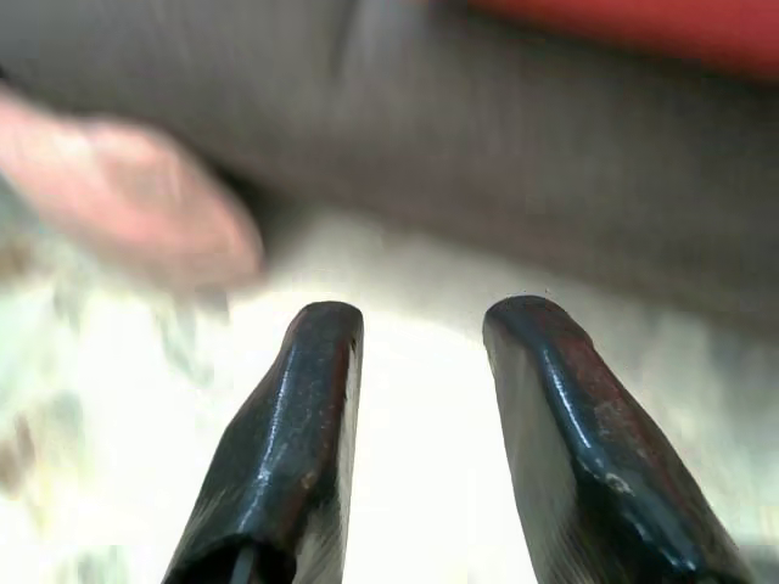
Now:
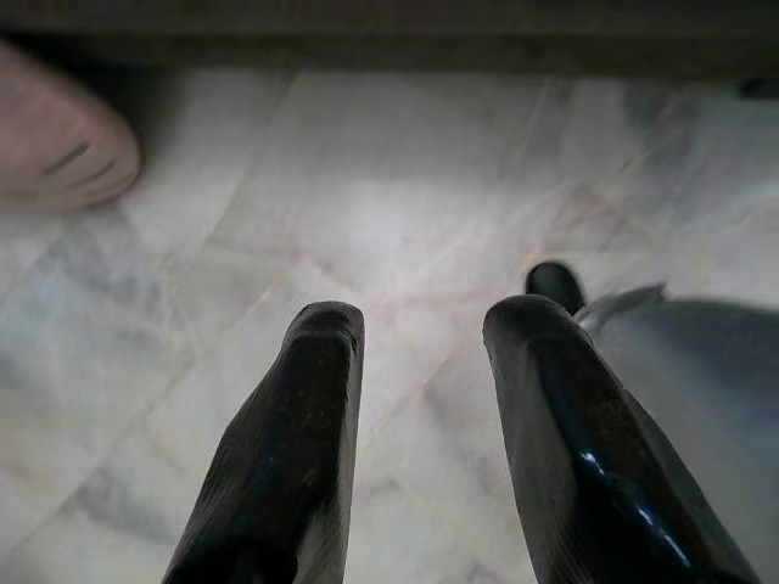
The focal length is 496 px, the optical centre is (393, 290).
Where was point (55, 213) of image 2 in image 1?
[171, 286]
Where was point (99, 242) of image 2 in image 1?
[198, 322]
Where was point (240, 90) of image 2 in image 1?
[363, 233]
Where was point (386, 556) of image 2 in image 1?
out of view
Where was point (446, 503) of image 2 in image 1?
out of view
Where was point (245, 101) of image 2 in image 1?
[365, 243]
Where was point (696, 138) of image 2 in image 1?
[777, 395]
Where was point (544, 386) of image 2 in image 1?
on the gripper
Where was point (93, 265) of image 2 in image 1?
[185, 341]
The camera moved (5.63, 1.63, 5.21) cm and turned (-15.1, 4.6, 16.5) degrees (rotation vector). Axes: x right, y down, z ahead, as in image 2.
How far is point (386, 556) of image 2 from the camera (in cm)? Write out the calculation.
In image 1: out of view, so can't triangulate
Depth by eye ≈ 68.1 cm
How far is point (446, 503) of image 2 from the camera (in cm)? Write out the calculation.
In image 1: out of view, so can't triangulate
Depth by eye ≈ 66.2 cm
